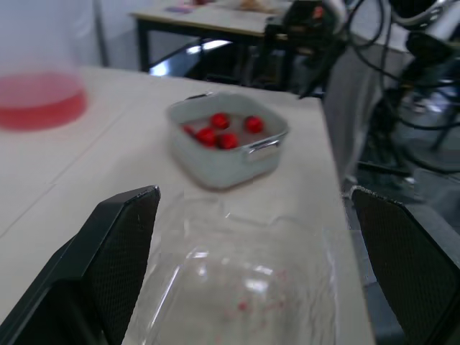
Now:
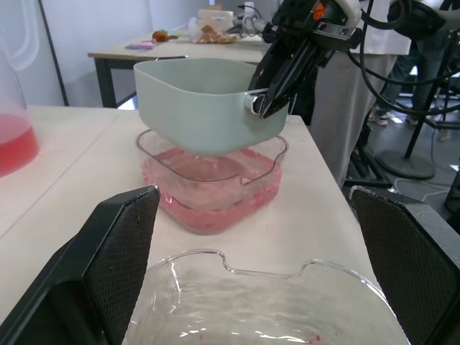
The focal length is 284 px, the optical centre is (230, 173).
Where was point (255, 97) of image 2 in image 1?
moved
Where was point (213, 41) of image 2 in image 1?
[252, 8]
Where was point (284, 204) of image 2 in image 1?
[281, 175]
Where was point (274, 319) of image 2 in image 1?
[252, 254]
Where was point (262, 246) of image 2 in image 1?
[256, 204]
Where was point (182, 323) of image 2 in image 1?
[187, 246]
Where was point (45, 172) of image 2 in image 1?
[93, 125]
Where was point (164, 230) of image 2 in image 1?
[182, 182]
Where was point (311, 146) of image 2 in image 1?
[320, 128]
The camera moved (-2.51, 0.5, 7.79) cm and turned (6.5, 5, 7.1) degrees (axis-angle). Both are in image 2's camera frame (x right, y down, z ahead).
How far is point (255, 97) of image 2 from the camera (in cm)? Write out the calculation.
In image 1: it moved, so can't triangulate
Depth by eye ≈ 24.8 cm
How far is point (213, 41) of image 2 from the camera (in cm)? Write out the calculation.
In image 1: (252, 8)
Lens distortion: small
With the camera's turn undone = (252, 8) rotated by (-6.5, -5, -7.1) degrees = (209, 49)
Disparity in y = 49 - 41 = 8 px, too small to triangulate
Depth by eye ≈ 148.3 cm
